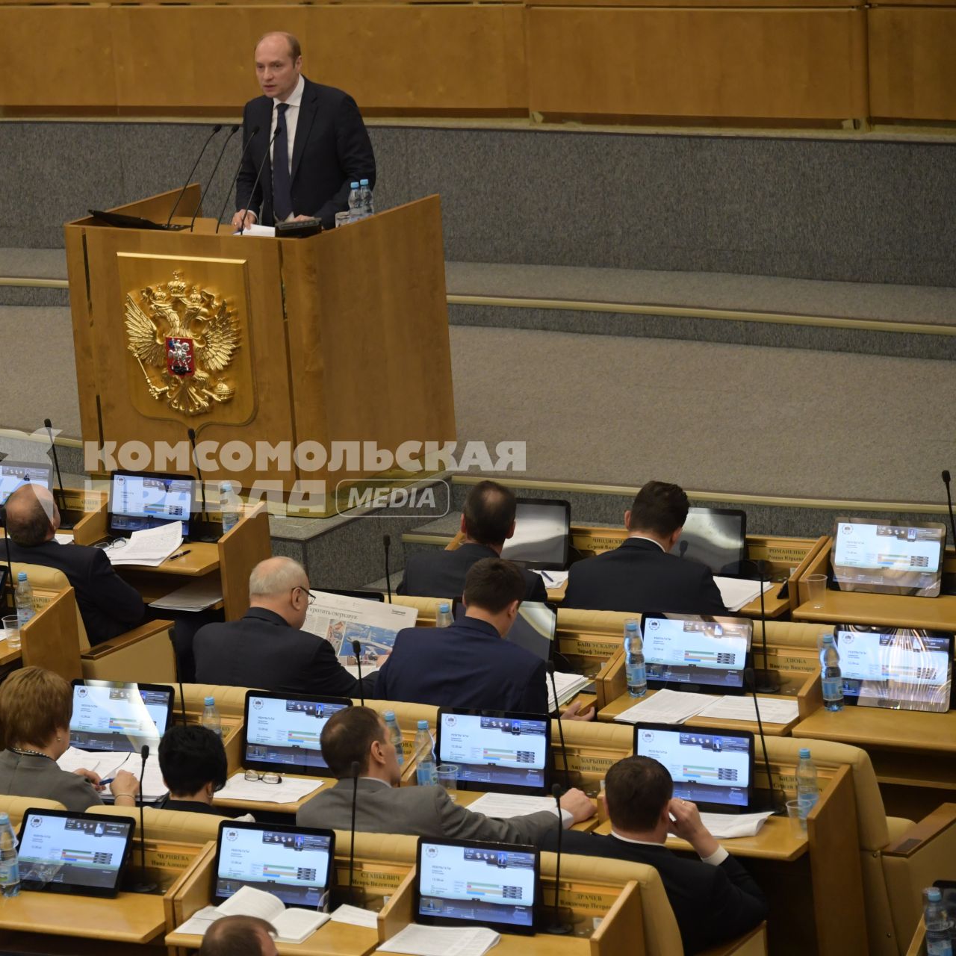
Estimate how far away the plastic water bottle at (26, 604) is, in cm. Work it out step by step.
Endpoints: (18, 572), (23, 629)
Physical size ≈ 17.4 cm
Size in the image = √((23 − 18)² + (629 − 572)²) = 57 px
Focal length ≈ 3780 px
Distance from the camera = focal length × physical size ÷ size in the image = 3780 × 17.4 ÷ 57 = 1153.9 cm
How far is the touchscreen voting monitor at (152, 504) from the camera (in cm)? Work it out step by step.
Endpoints: (109, 504), (192, 504)
Physical size ≈ 29.4 cm
Size in the image = 192 − 109 = 83 px
Distance from the camera = focal length × physical size ÷ size in the image = 3780 × 29.4 ÷ 83 = 1338.9 cm
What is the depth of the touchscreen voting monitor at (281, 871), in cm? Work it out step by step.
Endpoints: (216, 860), (333, 869)
Physical size ≈ 24.9 cm
Size in the image = √((333 − 216)² + (869 − 860)²) = 117 px
Distance from the camera = focal length × physical size ÷ size in the image = 3780 × 24.9 ÷ 117 = 804.5 cm
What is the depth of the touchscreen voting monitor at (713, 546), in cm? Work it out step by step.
Endpoints: (672, 550), (746, 550)
Physical size ≈ 23.6 cm
Size in the image = 746 − 672 = 74 px
Distance from the camera = focal length × physical size ÷ size in the image = 3780 × 23.6 ÷ 74 = 1205.5 cm
